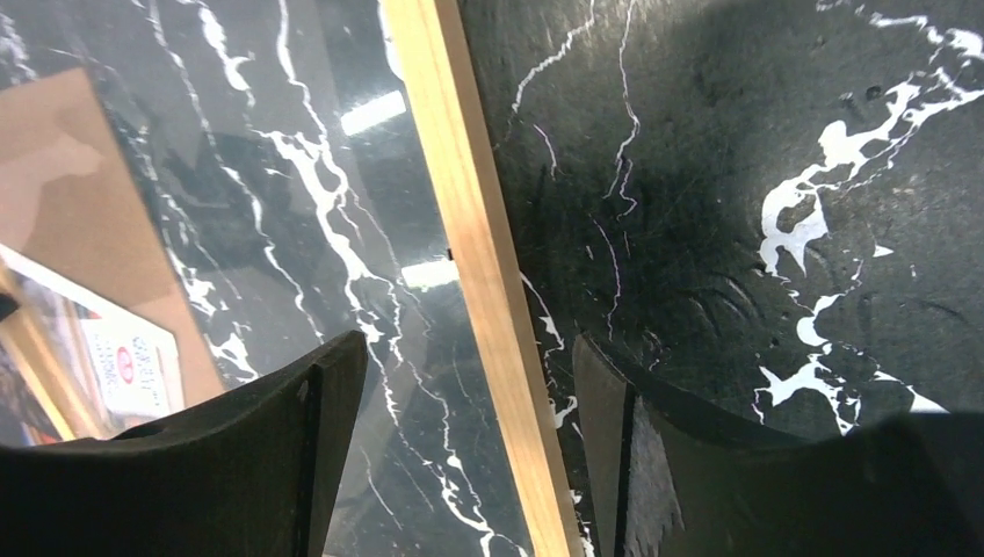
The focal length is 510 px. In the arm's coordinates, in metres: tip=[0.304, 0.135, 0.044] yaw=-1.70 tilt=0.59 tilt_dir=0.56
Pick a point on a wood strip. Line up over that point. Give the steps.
Wood strip: pixel (469, 226)
Where the gripper would land: (496, 308)
Gap right in the image ≈ -0.009 m
Gap up in the image ≈ 0.028 m
Image right, in the arm's axes = (cos(yaw), sin(yaw)) = (cos(-1.70), sin(-1.70)) = (-0.129, -0.992)
Image up, in the arm's axes = (-sin(yaw), cos(yaw)) = (0.992, -0.129)
Move = gap right × image right + gap up × image up = -0.009 × (-0.129, -0.992) + 0.028 × (0.992, -0.129) = (0.029, 0.005) m
New position = tip + move = (0.304, 0.135) + (0.029, 0.005) = (0.333, 0.140) m
Distance to move = √(0.029² + 0.005²) = 0.029 m
Already lined up (within 0.02 m)? 0.029 ≥ 0.02, so no
